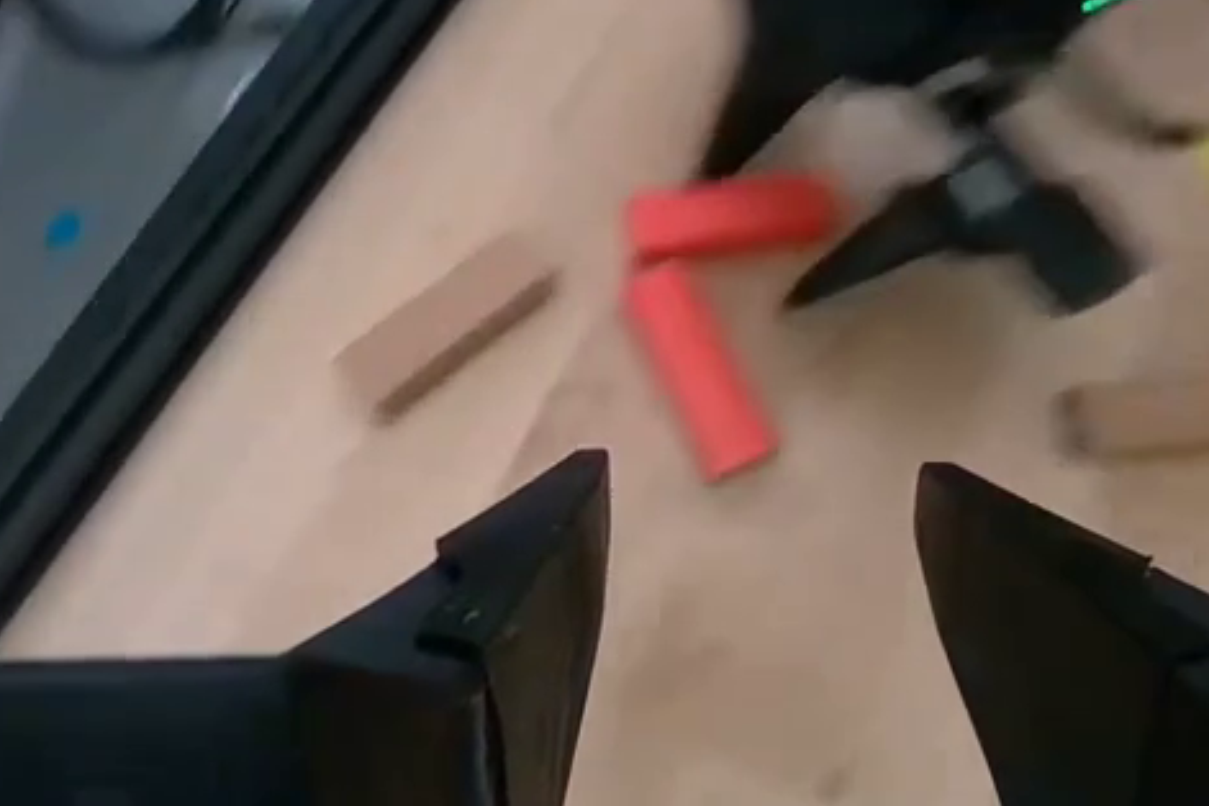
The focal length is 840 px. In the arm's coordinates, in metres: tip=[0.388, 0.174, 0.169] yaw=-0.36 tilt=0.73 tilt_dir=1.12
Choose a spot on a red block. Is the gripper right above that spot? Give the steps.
Red block: at (668, 311)
Spot straight below the gripper: (702, 611)
Offset right in the picture ≈ -0.012 m
Offset up in the picture ≈ 0.097 m
Picture right, in the arm's axes = (cos(yaw), sin(yaw)) = (cos(-0.36), sin(-0.36)) = (0.936, -0.352)
Picture up, in the arm's axes = (-sin(yaw), cos(yaw)) = (0.352, 0.936)
Move = offset right × picture right + offset up × picture up = -0.012 × (0.936, -0.352) + 0.097 × (0.352, 0.936) = (0.023, 0.095) m
Goal = tip + move = (0.388, 0.174) + (0.023, 0.095) = (0.411, 0.269) m
Distance to move = √(0.023² + 0.095²) = 0.098 m
Lined up (within 0.02 m)? 0.098 ≥ 0.02, so no
